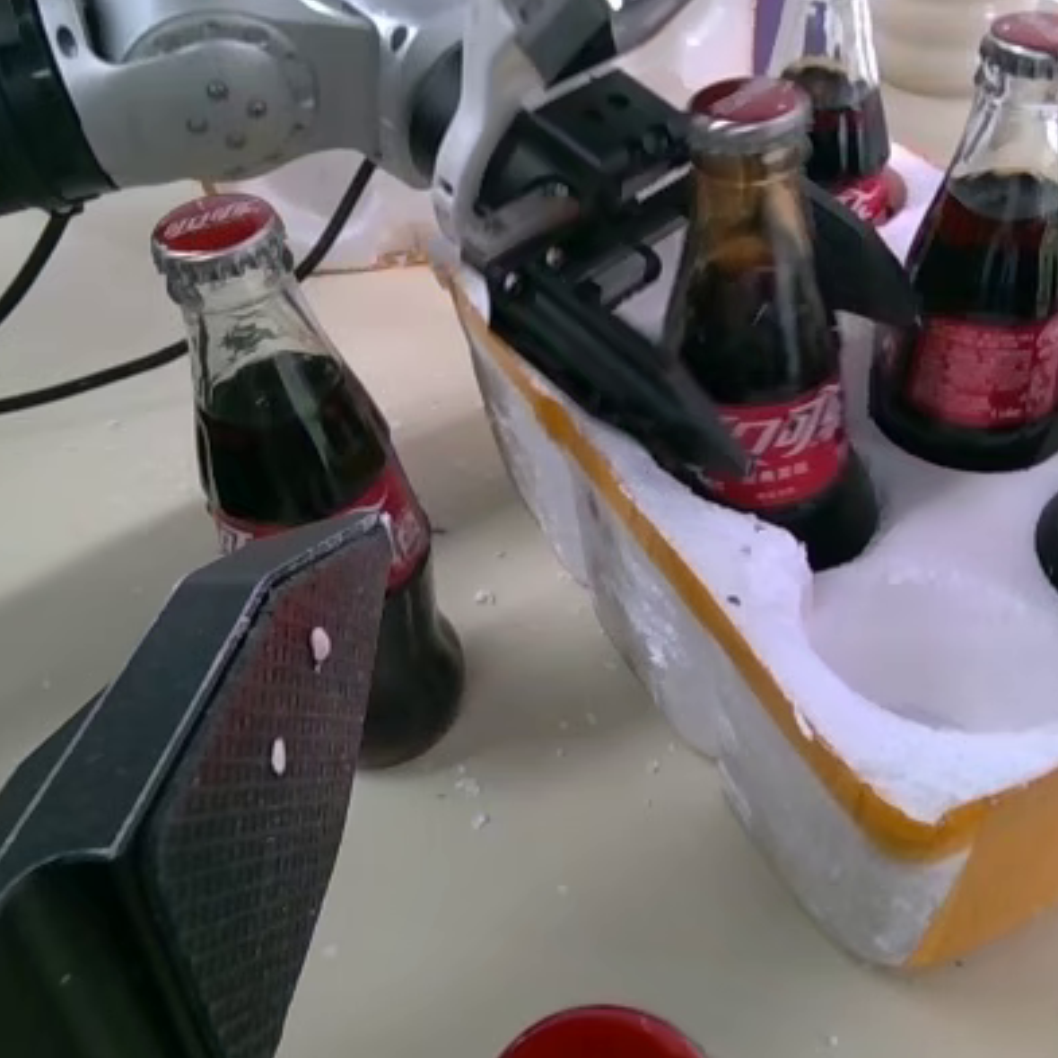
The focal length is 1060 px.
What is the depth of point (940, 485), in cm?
30.6
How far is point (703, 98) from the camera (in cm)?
23.1
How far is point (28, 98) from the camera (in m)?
0.263
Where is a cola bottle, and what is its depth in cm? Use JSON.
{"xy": [294, 450], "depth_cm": 25.3}
